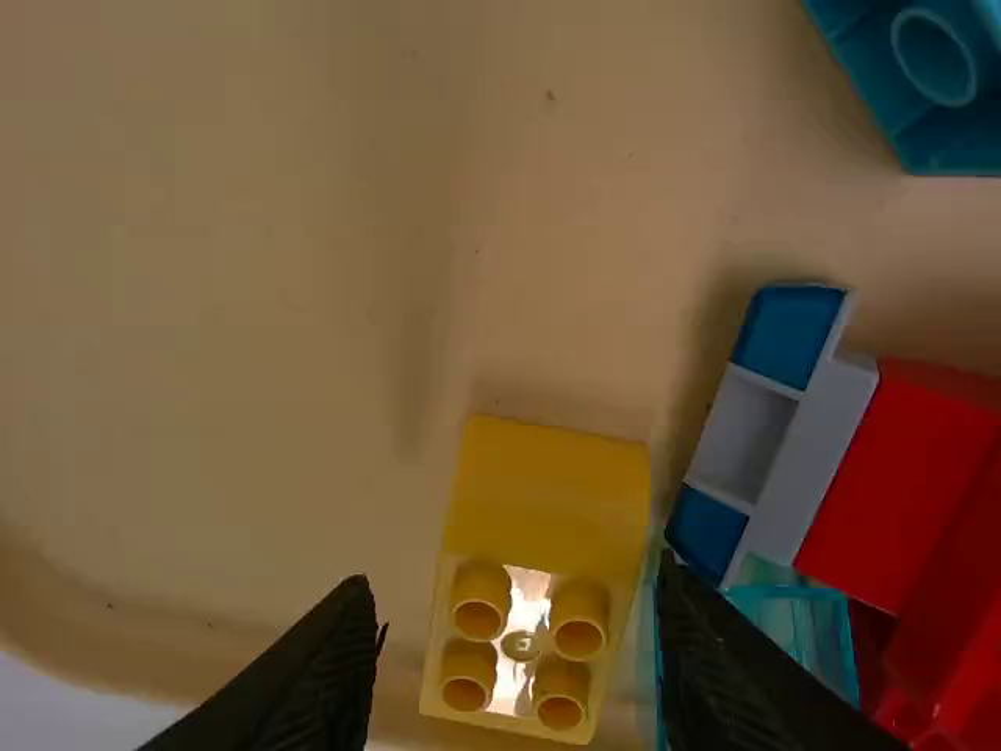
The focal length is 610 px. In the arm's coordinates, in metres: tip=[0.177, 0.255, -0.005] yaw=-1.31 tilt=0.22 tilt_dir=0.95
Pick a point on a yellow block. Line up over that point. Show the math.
Yellow block: pixel (551, 495)
Spot straight below the gripper: (520, 589)
Gap right in the image ≈ 0.005 m
Gap up in the image ≈ 0.014 m
Image right, in the arm's axes = (cos(yaw), sin(yaw)) = (cos(-1.31), sin(-1.31)) = (0.258, -0.966)
Image up, in the arm's axes = (-sin(yaw), cos(yaw)) = (0.966, 0.258)
Move = gap right × image right + gap up × image up = 0.005 × (0.258, -0.966) + 0.014 × (0.966, 0.258) = (0.015, -0.001) m
Target = tip + move = (0.177, 0.255) + (0.015, -0.001) = (0.192, 0.254) m
Length of the move = √(0.015² + (-0.001)²) = 0.015 m
Lined up before moving (within 0.02 m)? 0.015 < 0.02, so yes
